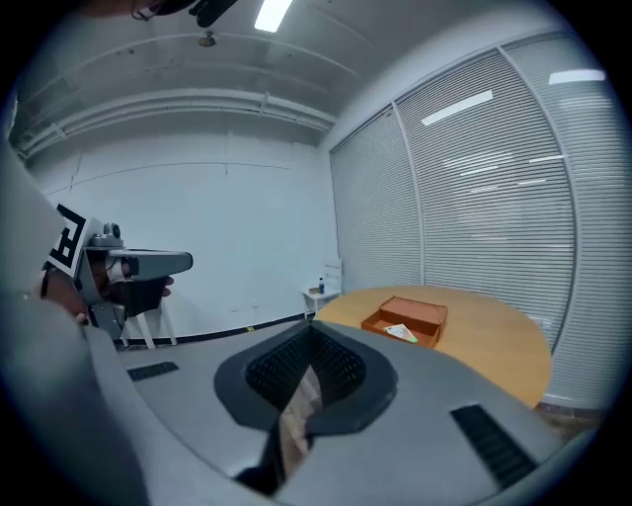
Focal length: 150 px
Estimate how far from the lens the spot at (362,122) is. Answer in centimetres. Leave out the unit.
131
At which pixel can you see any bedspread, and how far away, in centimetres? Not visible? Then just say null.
null
